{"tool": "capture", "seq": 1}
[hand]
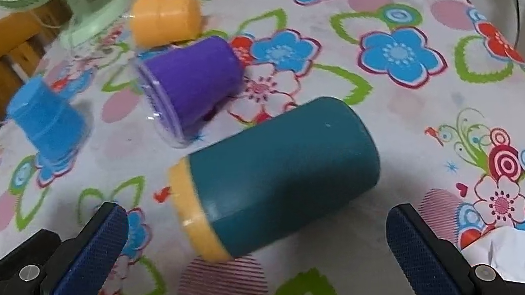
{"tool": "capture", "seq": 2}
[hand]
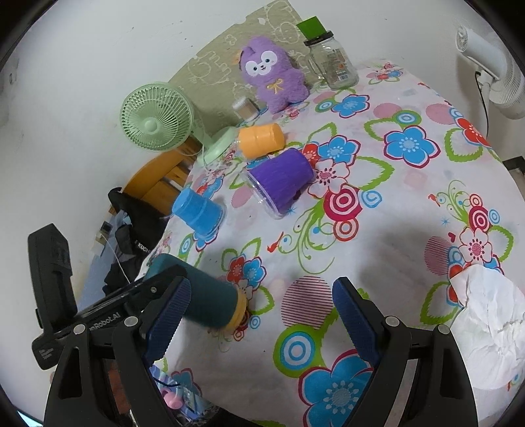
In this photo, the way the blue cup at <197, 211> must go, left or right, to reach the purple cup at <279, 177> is right.
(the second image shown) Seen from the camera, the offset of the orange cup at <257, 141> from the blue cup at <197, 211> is 4.0 inches right, 5.1 inches up and 0.7 inches forward.
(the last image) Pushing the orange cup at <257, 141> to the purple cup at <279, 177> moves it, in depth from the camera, closer
